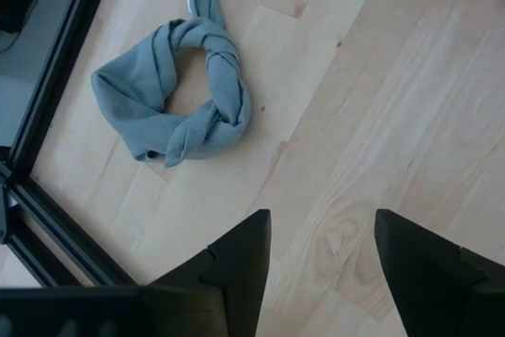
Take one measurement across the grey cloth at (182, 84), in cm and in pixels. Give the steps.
Physical span: about 12.7 cm
Edges: (104, 115), (238, 63)
Span in pixels = sqrt((238 - 104)^2 + (115 - 63)^2) = 144 px
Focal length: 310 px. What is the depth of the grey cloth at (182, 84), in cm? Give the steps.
Depth = focal length * physical span / span in pixels = 310 * 12.7 / 144 = 27.3 cm
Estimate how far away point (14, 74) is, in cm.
186.0
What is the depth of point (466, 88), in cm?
21.6
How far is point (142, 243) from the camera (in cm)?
32.0
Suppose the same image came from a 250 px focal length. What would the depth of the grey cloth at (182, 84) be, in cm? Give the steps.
Depth = focal length * physical span / span in pixels = 250 * 12.7 / 144 = 22.0 cm
